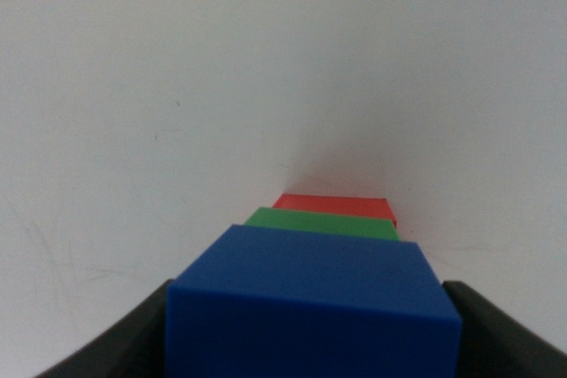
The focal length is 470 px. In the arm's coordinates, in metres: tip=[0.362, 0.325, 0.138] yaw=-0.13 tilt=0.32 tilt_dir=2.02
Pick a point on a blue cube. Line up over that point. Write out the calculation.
Blue cube: pixel (310, 299)
Going straight down, the gripper lands at: (311, 314)
Gap right in the picture ≈ 0.003 m
Gap up in the picture ≈ 0.015 m
Picture right, in the arm's axes = (cos(yaw), sin(yaw)) = (cos(-0.13), sin(-0.13)) = (0.992, -0.130)
Picture up, in the arm's axes = (-sin(yaw), cos(yaw)) = (0.130, 0.992)
Move = gap right × picture right + gap up × picture up = 0.003 × (0.992, -0.130) + 0.015 × (0.130, 0.992) = (0.005, 0.014) m
Target = tip + move = (0.362, 0.325) + (0.005, 0.014) = (0.367, 0.339) m
Distance to move = √(0.005² + 0.014²) = 0.015 m
Lined up before moving (within 0.02 m)? 0.015 < 0.02, so yes
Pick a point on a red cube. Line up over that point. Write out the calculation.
Red cube: pixel (336, 205)
Going straight down, the gripper lands at: (311, 314)
Gap right in the picture ≈ -0.001 m
Gap up in the picture ≈ 0.016 m
Picture right, in the arm's axes = (cos(yaw), sin(yaw)) = (cos(-0.13), sin(-0.13)) = (0.992, -0.130)
Picture up, in the arm's axes = (-sin(yaw), cos(yaw)) = (0.130, 0.992)
Move = gap right × picture right + gap up × picture up = -0.001 × (0.992, -0.130) + 0.016 × (0.130, 0.992) = (0.001, 0.016) m
Target = tip + move = (0.362, 0.325) + (0.001, 0.016) = (0.363, 0.341) m
Distance to move = √(0.001² + 0.016²) = 0.016 m
Lined up before moving (within 0.02 m)? 0.016 < 0.02, so yes
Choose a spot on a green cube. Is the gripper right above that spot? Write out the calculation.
Green cube: pixel (322, 223)
Going straight down, the gripper lands at: (311, 314)
Gap right in the picture ≈ -0.003 m
Gap up in the picture ≈ 0.014 m
Picture right, in the arm's axes = (cos(yaw), sin(yaw)) = (cos(-0.13), sin(-0.13)) = (0.992, -0.130)
Picture up, in the arm's axes = (-sin(yaw), cos(yaw)) = (0.130, 0.992)
Move = gap right × picture right + gap up × picture up = -0.003 × (0.992, -0.130) + 0.014 × (0.130, 0.992) = (-0.001, 0.014) m
Target = tip + move = (0.362, 0.325) + (-0.001, 0.014) = (0.361, 0.339) m
Distance to move = √((-0.001)² + 0.014²) = 0.014 m
Lined up (within 0.02 m)? 0.014 < 0.02, so yes
